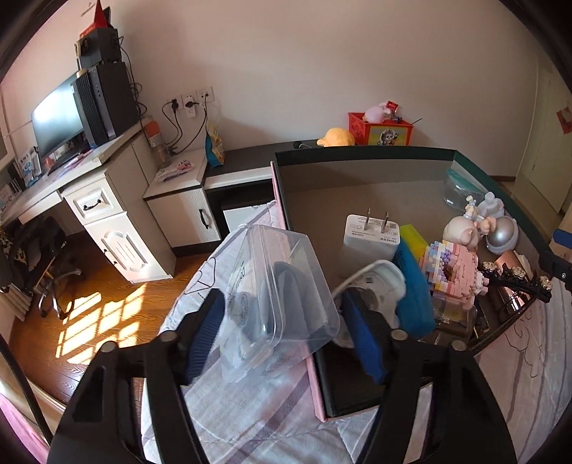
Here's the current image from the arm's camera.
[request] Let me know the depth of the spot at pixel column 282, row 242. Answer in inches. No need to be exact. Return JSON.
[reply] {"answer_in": 4}
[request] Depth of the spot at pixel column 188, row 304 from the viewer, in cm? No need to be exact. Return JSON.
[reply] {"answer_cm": 17}
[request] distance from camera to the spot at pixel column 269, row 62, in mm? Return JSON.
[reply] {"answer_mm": 843}
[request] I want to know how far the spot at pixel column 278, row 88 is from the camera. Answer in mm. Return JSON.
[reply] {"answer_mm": 948}
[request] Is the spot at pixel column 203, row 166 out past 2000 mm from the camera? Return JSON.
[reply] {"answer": false}
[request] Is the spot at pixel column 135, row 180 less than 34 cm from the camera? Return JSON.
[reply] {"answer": false}
